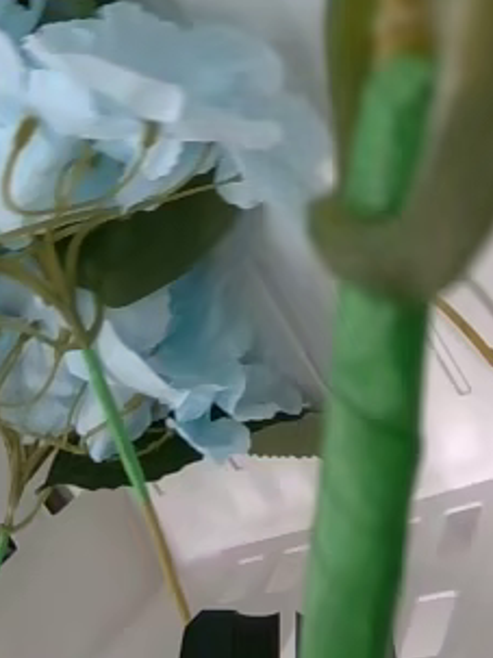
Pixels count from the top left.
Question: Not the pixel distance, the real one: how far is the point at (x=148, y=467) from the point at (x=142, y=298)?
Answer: roughly 7.1 centimeters

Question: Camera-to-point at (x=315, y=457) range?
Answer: roughly 33.7 centimeters

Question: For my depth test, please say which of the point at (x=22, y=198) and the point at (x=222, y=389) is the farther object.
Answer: the point at (x=222, y=389)

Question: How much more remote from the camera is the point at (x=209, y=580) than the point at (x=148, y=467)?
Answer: roughly 7.2 centimeters

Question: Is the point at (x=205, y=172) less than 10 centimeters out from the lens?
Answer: no

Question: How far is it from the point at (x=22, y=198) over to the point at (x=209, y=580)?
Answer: roughly 21.4 centimeters

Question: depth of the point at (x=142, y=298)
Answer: roughly 27.1 centimeters

